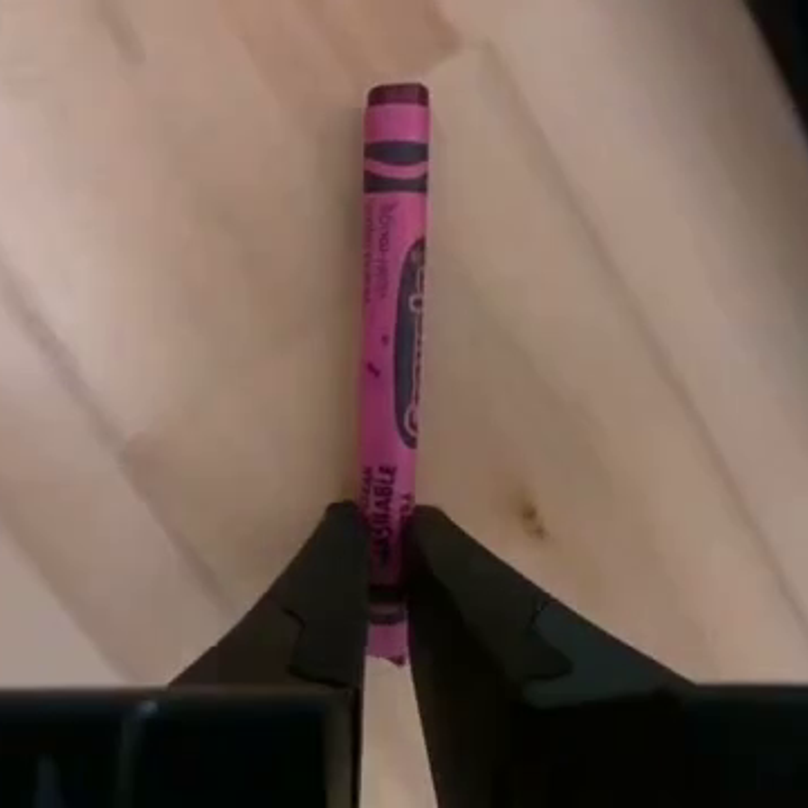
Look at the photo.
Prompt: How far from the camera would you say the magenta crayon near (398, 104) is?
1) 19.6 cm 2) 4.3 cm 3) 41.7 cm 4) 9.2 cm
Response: 4

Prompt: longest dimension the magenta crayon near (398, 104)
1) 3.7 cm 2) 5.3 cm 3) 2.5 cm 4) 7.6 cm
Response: 4

